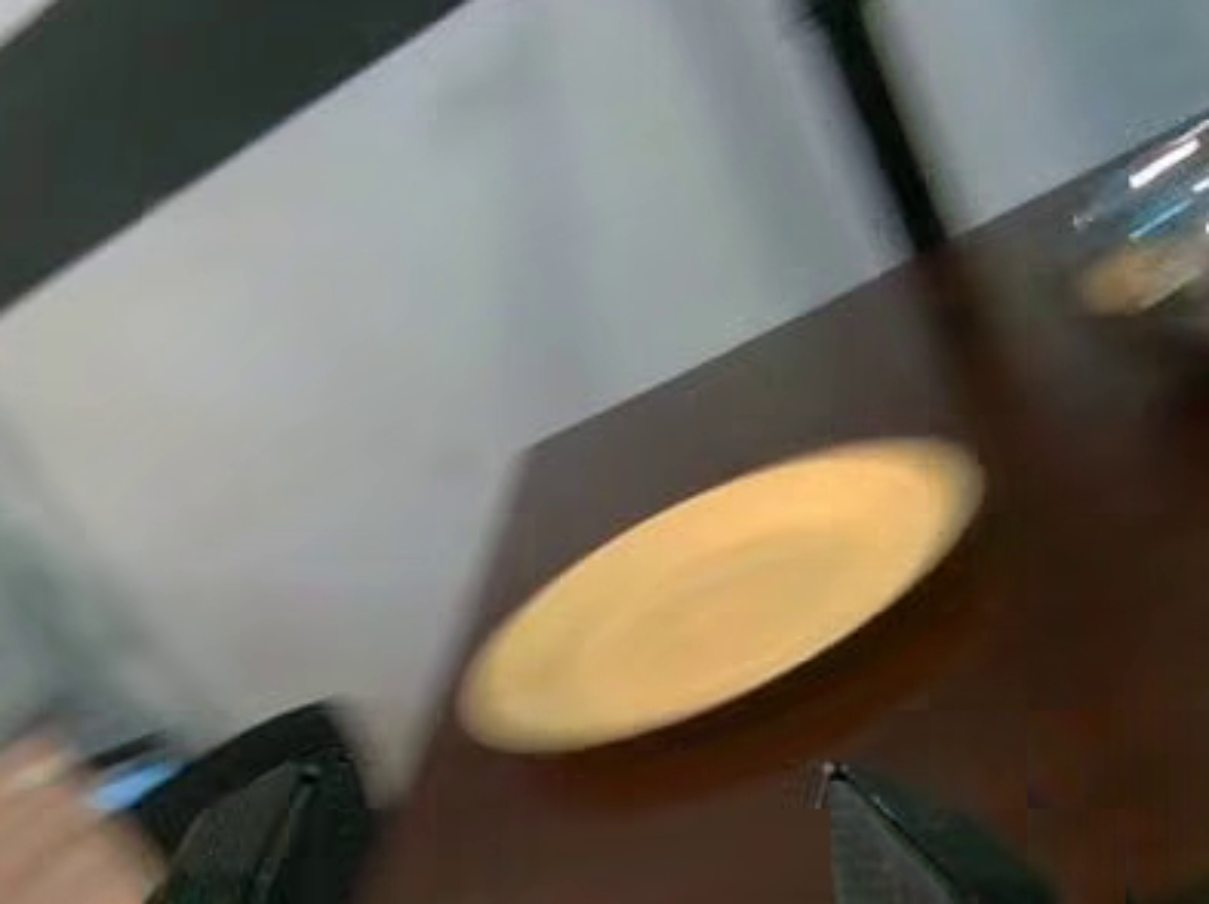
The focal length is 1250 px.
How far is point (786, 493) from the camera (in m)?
0.551
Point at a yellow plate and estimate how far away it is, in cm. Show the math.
Pixel: (761, 570)
Edges: (466, 721), (975, 467)
Span in the image = √((975 − 466)² + (721 − 467)²) = 569 px
Real span ≈ 23.3 cm
Depth = focal length × real span ÷ span in the image = 1250 × 23.3 ÷ 569 = 51.2 cm
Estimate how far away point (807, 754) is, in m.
0.395
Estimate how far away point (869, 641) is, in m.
0.431
